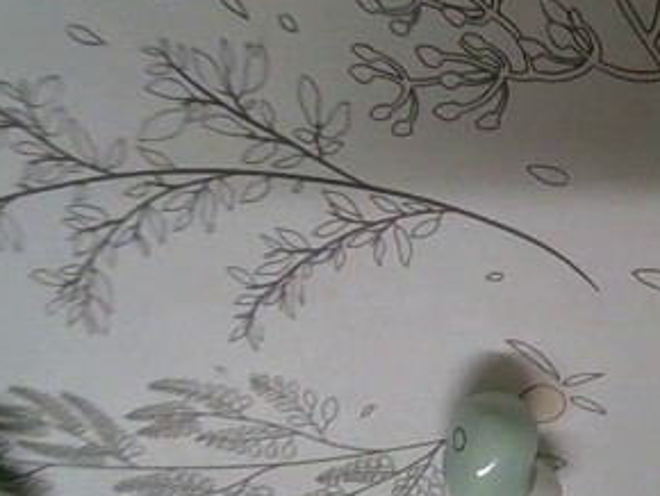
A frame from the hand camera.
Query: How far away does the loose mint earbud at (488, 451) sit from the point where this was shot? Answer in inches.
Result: 5.7 inches
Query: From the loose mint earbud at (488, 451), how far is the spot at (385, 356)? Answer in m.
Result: 0.025 meters
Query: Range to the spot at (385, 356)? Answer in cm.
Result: 15.8 centimeters
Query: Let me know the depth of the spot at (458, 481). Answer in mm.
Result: 149 millimeters
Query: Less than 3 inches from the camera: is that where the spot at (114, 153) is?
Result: no
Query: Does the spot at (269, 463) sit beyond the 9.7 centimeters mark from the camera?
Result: yes
